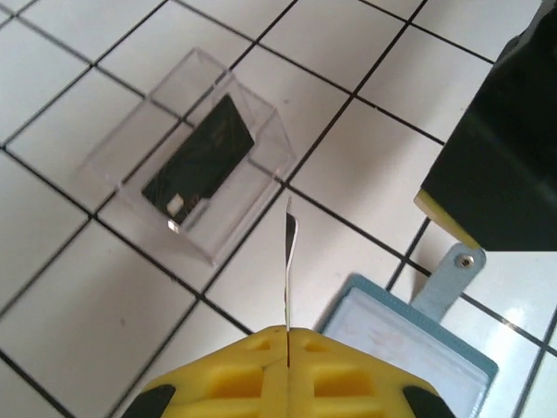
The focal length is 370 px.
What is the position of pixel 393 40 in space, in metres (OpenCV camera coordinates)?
(0.102, -0.151, 0.326)

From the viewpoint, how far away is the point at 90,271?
0.813 feet

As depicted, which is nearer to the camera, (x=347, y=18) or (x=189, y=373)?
(x=189, y=373)

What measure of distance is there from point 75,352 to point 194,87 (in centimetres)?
21.5

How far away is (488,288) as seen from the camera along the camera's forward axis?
0.242 m

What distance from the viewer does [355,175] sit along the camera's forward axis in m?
0.275

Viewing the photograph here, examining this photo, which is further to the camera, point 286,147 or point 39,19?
point 39,19

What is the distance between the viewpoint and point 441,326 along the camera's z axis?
23.0 cm

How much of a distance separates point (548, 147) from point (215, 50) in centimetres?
28.2

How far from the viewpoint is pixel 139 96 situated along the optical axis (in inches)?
11.90

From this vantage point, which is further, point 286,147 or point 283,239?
point 286,147

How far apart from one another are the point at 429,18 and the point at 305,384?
0.366 meters

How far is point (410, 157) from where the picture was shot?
280 millimetres

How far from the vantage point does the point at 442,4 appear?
1.123ft

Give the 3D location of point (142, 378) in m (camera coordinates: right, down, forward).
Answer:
(-0.084, 0.105, 0.223)

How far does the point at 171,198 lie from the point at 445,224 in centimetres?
15.4

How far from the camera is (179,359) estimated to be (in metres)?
0.227
